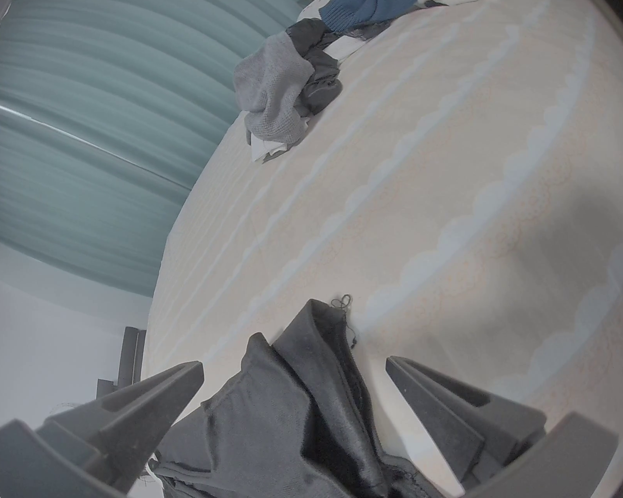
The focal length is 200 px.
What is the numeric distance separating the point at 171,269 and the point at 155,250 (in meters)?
1.40

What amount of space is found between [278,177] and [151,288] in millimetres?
2612

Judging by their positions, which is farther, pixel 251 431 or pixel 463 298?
pixel 251 431

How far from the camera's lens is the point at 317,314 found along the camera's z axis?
132 millimetres

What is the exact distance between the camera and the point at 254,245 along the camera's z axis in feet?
0.81

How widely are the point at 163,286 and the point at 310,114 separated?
0.87 meters

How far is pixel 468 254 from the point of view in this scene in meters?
0.09

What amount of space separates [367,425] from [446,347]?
0.187 feet

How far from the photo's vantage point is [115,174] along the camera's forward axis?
1060mm

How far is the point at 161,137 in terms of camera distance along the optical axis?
106.2cm

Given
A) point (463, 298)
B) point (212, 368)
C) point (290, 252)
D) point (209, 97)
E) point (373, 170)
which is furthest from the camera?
point (209, 97)

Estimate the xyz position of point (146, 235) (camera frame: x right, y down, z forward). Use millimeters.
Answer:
(-1527, -149, 1507)

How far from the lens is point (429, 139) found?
0.13 metres

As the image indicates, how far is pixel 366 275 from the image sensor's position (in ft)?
0.42

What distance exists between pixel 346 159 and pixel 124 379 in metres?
2.41

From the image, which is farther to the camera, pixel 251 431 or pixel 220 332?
pixel 220 332

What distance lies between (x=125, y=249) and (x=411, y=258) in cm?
233.2

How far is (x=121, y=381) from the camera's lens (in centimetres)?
113.4

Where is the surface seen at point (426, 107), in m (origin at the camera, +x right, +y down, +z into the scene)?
(0.098, -0.118, 0.139)

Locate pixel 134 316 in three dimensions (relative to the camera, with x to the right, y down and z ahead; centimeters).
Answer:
(-203.2, 76.2, 170.9)

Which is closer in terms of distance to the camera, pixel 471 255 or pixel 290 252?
pixel 471 255

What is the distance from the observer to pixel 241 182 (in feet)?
1.25

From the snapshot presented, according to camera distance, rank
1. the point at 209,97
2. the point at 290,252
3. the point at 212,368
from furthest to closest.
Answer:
1. the point at 209,97
2. the point at 212,368
3. the point at 290,252
